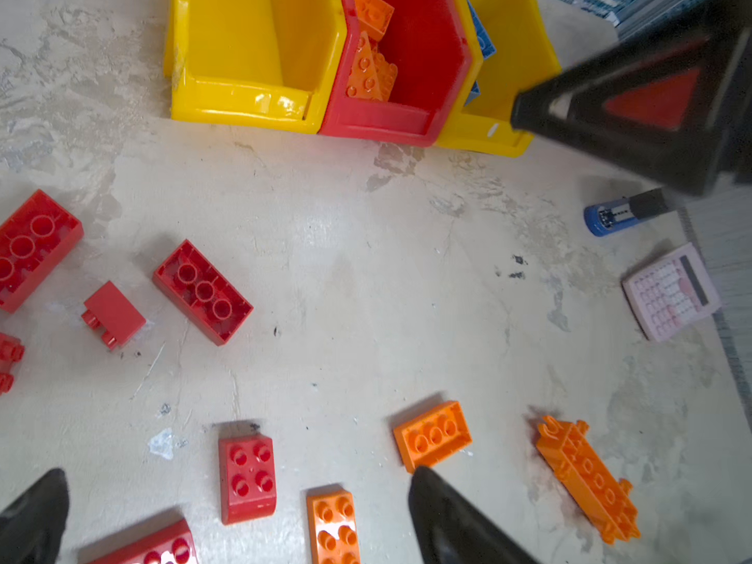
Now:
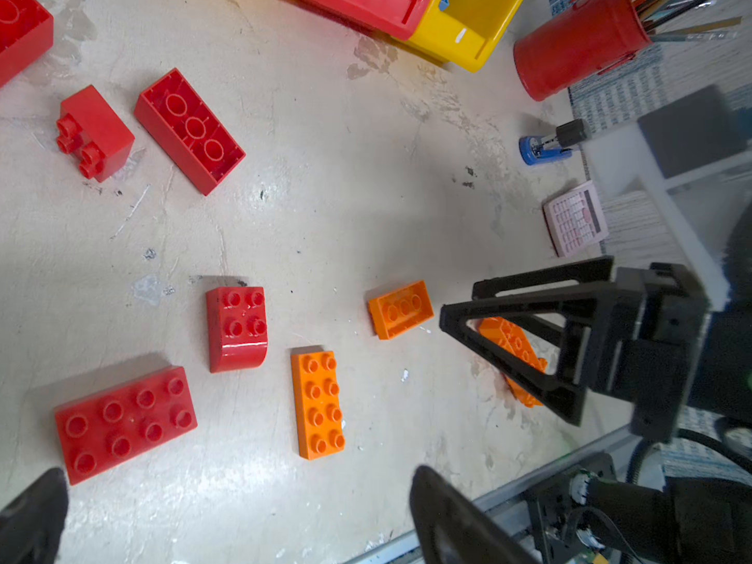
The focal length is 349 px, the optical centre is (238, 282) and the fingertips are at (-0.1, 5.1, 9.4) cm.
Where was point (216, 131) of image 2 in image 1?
[224, 290]
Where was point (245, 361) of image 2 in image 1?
[255, 513]
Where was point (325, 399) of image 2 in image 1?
[341, 549]
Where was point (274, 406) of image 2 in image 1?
[288, 555]
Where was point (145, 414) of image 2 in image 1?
out of view
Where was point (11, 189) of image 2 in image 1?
[47, 367]
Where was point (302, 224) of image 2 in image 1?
[318, 354]
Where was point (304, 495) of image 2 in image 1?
out of view
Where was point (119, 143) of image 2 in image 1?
[131, 326]
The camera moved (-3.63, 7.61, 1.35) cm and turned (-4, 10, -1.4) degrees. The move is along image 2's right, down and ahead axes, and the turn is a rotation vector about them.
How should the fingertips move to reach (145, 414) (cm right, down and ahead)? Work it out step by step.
Match in image 1: out of view, so can't triangulate
Depth by eye ≈ 17.4 cm
Right of the camera ≈ -4.6 cm
Down from the camera ≈ 6.2 cm
From the fingertips = (right, down, depth) - fingertips = (-4.6, 6.2, 17.4) - (-0.1, 5.1, 9.4) = (-4.5, 1.1, 8.0) cm
If I closed now, would that point be between the fingertips? no
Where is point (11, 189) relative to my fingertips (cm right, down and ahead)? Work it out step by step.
Match in image 1: (47, 367)
Lens distortion: small, but non-square pixels can throw off triangulation
Depth by eye ≈ 17.9 cm
Right of the camera ≈ -11.6 cm
Down from the camera ≈ -4.5 cm
From the fingertips = (right, down, depth) - fingertips = (-11.6, -4.5, 17.9) - (-0.1, 5.1, 9.4) = (-11.5, -9.6, 8.5) cm
If I closed now, would that point be between the fingertips? no
